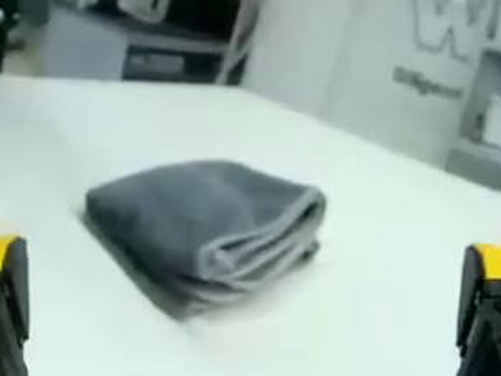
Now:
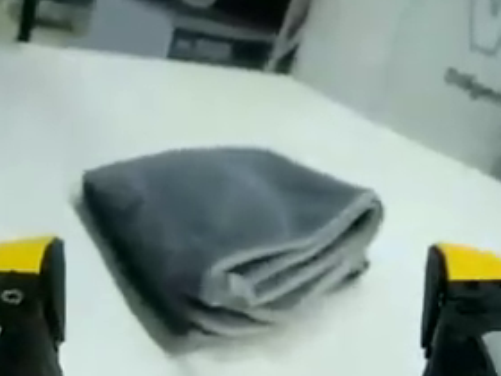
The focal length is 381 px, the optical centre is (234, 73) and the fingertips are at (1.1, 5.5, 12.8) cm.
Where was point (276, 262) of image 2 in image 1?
[245, 245]
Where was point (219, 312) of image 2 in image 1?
[208, 284]
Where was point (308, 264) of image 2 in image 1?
[270, 246]
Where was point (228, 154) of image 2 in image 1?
[200, 166]
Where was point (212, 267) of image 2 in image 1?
[199, 251]
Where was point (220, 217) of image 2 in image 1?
[200, 214]
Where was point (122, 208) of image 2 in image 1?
[123, 214]
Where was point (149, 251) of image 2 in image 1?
[149, 244]
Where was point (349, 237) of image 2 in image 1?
[302, 224]
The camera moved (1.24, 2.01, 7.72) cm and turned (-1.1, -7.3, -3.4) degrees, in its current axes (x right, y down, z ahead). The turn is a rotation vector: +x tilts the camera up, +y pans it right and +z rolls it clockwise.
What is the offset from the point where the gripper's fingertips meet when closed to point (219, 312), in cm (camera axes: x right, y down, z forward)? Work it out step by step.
Same point in image 1: (208, 284)
Lens distortion: too large to triangulate
Estimated depth ≈ 18.4 cm
Right of the camera ≈ -0.9 cm
Down from the camera ≈ 13.5 cm
From the fingertips = (right, down, depth) - fingertips = (-0.9, 13.5, 18.4) - (1.1, 5.5, 12.8) = (-2.0, 8.0, 5.6) cm
Between the fingers? no
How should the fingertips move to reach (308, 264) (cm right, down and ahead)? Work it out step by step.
Same point in image 1: (270, 246)
Lens distortion: too large to triangulate
Estimated depth ≈ 22.5 cm
Right of the camera ≈ 4.9 cm
Down from the camera ≈ 12.6 cm
From the fingertips = (right, down, depth) - fingertips = (4.9, 12.6, 22.5) - (1.1, 5.5, 12.8) = (3.8, 7.1, 9.7) cm
Between the fingers? no
